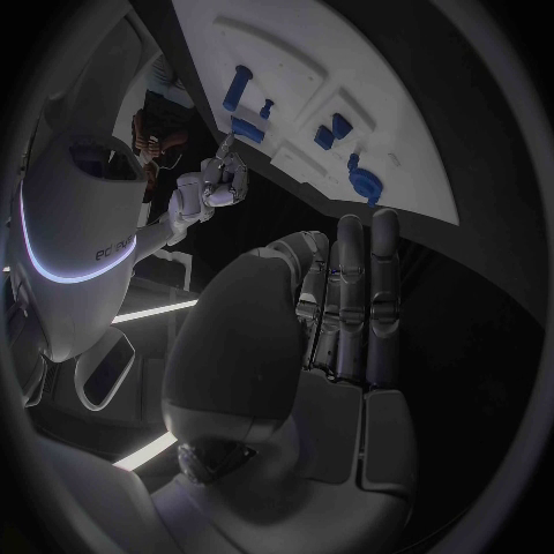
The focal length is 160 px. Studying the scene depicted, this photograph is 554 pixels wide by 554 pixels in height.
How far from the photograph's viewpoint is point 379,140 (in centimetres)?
12.9

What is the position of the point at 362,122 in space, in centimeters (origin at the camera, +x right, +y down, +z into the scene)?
(8.1, -12.1, 11.3)

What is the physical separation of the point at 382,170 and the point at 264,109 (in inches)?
6.51

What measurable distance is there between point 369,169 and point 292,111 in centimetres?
12.4

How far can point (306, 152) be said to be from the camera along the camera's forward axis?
0.811ft

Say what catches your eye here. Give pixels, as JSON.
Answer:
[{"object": "board", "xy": [304, 47]}]

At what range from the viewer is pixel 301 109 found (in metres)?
0.146

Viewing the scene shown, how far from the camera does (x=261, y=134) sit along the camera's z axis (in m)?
0.214

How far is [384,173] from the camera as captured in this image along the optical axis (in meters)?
0.172

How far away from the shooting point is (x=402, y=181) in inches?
6.25

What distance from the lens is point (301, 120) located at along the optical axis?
0.168m

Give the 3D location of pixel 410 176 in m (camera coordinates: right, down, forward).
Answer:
(0.160, -0.100, 0.139)

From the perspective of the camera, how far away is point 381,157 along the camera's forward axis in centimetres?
15.1
